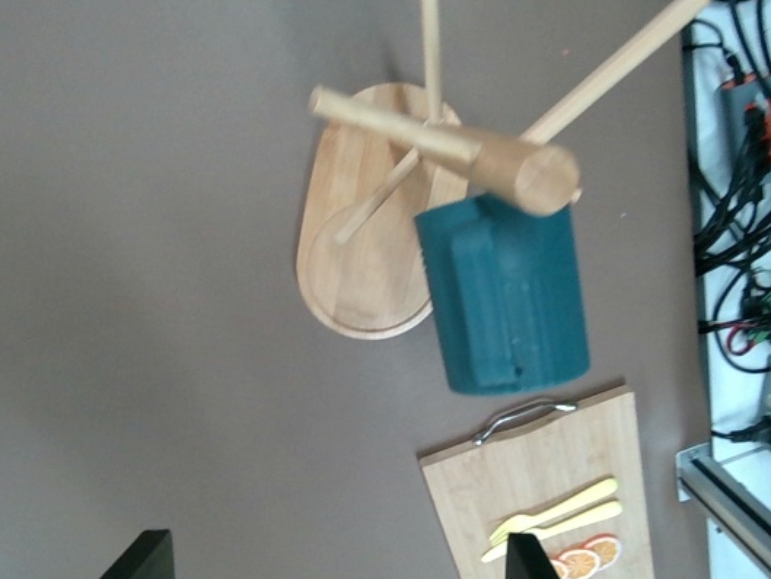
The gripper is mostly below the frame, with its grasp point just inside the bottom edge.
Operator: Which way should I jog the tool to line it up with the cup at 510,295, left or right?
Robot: right
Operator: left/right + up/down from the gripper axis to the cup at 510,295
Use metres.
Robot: Right by 0.071 metres; up by 0.080 metres.
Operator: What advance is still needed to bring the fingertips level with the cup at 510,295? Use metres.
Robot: Approximately 0.097 metres.
